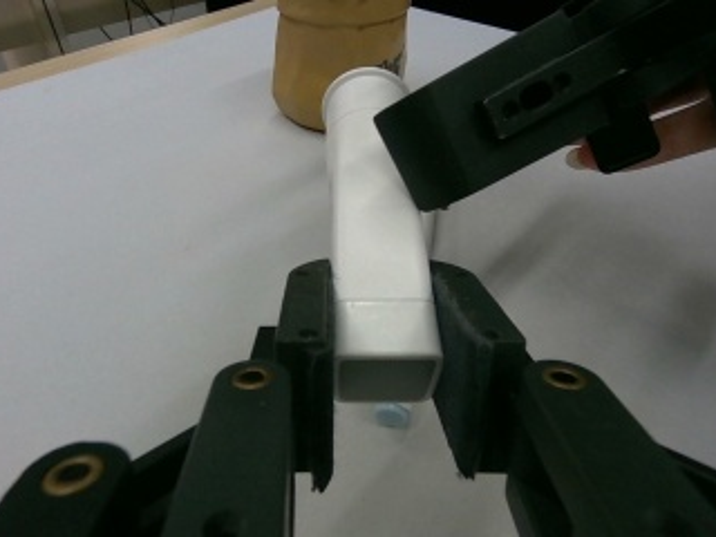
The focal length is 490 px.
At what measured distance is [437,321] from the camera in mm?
92

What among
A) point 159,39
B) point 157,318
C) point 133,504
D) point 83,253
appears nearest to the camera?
point 133,504

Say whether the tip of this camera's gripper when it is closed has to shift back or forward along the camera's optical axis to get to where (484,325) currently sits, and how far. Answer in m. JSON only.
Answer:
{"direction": "back", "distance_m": 0.036}

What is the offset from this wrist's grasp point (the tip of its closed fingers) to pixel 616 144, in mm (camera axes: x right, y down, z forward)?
(79, -48, 47)

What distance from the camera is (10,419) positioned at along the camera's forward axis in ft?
0.50

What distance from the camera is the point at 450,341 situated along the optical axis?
85 mm

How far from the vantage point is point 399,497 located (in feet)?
0.46

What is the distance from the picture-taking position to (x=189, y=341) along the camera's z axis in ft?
0.59

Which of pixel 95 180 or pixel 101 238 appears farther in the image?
pixel 95 180

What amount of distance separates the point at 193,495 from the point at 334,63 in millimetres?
253

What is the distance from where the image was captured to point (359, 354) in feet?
0.28

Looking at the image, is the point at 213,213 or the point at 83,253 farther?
the point at 213,213

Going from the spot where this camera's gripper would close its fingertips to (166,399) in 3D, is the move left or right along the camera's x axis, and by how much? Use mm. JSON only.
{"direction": "left", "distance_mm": 69}

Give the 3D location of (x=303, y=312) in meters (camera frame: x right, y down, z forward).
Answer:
(-0.009, 0.007, 0.081)

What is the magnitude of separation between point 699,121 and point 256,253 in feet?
0.55

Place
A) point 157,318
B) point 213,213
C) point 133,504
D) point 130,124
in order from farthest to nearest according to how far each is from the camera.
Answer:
point 130,124
point 213,213
point 157,318
point 133,504

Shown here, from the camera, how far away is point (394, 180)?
103 mm

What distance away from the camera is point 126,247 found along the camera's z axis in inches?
8.47

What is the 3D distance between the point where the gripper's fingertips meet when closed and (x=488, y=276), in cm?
10.8

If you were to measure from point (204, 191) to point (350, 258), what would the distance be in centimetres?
17.7

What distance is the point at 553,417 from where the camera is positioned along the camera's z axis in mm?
62

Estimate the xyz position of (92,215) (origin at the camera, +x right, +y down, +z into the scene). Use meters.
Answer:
(-0.130, -0.026, 0.231)

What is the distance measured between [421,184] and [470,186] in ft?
0.03

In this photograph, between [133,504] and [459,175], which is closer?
[133,504]

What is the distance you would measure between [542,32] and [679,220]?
19.6cm

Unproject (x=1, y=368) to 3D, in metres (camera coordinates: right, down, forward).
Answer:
(-0.127, 0.036, 0.167)

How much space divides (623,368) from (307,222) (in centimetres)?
14.4
